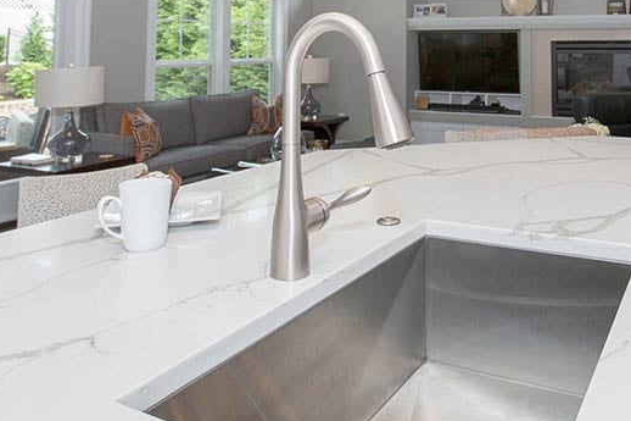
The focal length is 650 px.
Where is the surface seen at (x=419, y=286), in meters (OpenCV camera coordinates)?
(0.21, 0.15, 1.26)

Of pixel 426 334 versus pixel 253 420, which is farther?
pixel 426 334

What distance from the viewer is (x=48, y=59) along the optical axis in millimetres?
5419

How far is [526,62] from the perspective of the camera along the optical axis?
266 inches

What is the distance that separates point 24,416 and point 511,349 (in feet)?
2.65

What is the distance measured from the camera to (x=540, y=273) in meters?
1.14

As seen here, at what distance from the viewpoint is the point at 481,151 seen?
213 centimetres

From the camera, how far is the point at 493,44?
6.92 m

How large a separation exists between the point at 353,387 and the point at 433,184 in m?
0.70

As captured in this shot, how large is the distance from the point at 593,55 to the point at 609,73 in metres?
0.26

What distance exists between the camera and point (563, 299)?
3.66 feet

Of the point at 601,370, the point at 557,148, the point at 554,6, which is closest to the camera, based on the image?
the point at 601,370

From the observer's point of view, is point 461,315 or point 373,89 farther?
point 461,315

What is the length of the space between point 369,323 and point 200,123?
5.10 m

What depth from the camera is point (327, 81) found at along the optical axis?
7274mm

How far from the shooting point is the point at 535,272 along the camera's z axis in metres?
1.14

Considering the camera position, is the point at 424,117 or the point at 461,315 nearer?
the point at 461,315

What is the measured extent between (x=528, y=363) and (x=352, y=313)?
36cm

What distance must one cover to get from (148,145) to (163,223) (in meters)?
4.23

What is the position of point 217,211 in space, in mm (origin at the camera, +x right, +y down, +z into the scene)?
(-188, 0, 1335)

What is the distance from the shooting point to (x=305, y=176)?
5.80 ft

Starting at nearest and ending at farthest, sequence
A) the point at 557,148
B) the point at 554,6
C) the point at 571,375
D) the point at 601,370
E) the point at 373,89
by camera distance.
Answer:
the point at 601,370 → the point at 373,89 → the point at 571,375 → the point at 557,148 → the point at 554,6

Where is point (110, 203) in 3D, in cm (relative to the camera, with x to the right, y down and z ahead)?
(-37, -2, 127)
